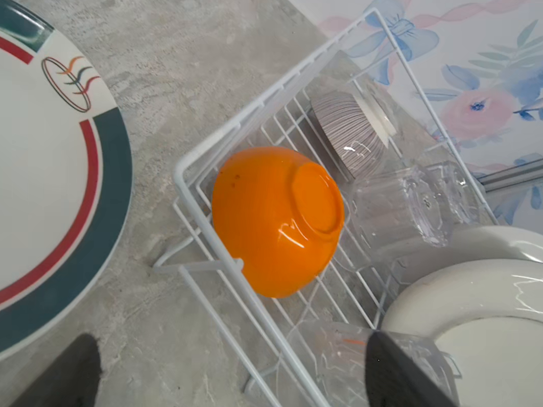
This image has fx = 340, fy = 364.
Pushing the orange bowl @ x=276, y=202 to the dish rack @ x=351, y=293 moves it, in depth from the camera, farther
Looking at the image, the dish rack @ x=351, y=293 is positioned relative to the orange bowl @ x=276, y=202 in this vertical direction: down.
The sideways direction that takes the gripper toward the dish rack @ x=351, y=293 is right.
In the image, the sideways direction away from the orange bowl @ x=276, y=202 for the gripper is left.
